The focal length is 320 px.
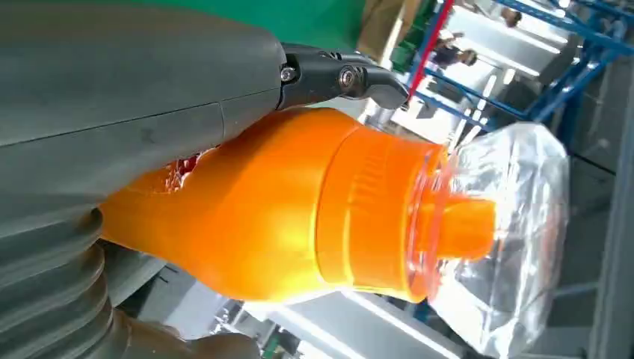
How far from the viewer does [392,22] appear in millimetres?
816

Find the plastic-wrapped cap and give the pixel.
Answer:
(478, 224)
